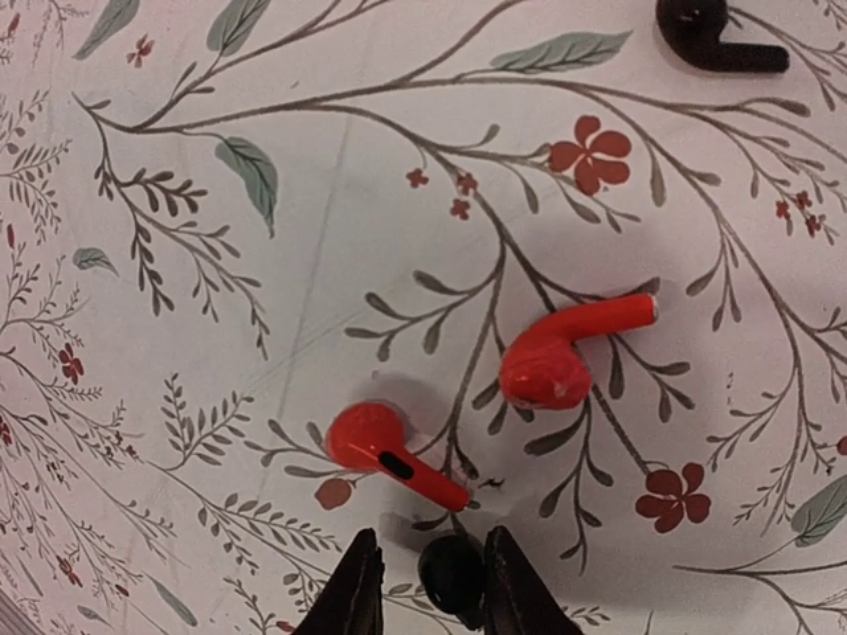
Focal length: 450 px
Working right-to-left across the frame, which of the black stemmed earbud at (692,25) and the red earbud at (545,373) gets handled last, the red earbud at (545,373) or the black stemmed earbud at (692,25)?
The red earbud
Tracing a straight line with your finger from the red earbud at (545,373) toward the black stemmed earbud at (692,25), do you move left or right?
Right
